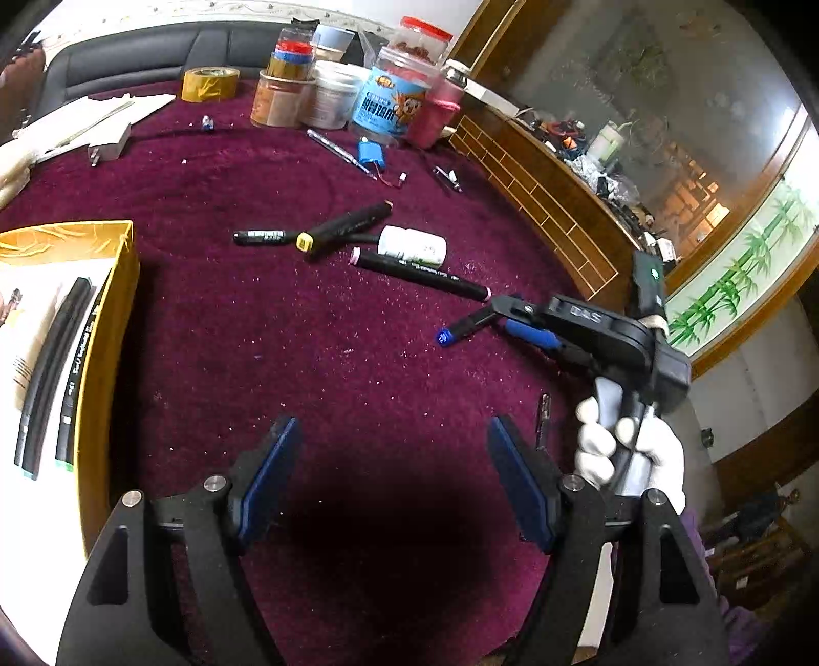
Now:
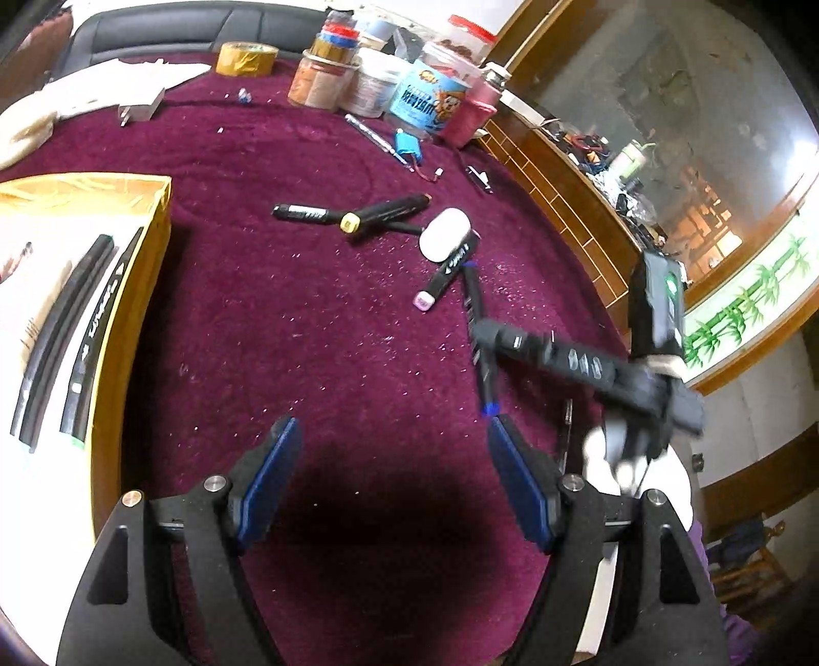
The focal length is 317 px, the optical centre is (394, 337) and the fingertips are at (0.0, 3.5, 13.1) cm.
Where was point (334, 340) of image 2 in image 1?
[294, 357]
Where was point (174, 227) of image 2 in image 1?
[142, 264]
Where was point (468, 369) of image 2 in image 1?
[433, 373]
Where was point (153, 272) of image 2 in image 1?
[125, 309]
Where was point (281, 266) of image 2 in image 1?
[243, 291]
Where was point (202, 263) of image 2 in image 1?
[170, 295]
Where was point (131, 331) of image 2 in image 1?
[109, 365]
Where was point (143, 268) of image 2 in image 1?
[115, 306]
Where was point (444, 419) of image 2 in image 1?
[408, 425]
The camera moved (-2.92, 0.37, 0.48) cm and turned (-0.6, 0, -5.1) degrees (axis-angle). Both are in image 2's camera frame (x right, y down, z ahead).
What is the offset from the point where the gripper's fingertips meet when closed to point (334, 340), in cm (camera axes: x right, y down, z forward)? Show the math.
In image 1: (294, 357)
Lens distortion: too large to triangulate
Depth ≈ 19.7 cm
Right of the camera = (x - centre x) * depth / focal length = (334 - 394) * 19.7 / 317 = -3.7 cm
Down from the camera = (y - centre y) * depth / focal length = (340 - 337) * 19.7 / 317 = 0.2 cm
From the fingertips = (right, down, depth) - fingertips = (-3.7, 0.2, 19.7) - (0.0, 3.5, 13.1) = (-3.7, -3.3, 6.6) cm
Would the fingertips close on that exact spot? no
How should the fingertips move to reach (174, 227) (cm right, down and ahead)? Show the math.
In image 1: (142, 264)
Lens distortion: too large to triangulate
Depth ≈ 17.7 cm
Right of the camera ≈ -15.8 cm
Down from the camera ≈ -7.9 cm
From the fingertips = (right, down, depth) - fingertips = (-15.8, -7.9, 17.7) - (0.0, 3.5, 13.1) = (-15.8, -11.4, 4.6) cm
Would the fingertips close on that exact spot? no
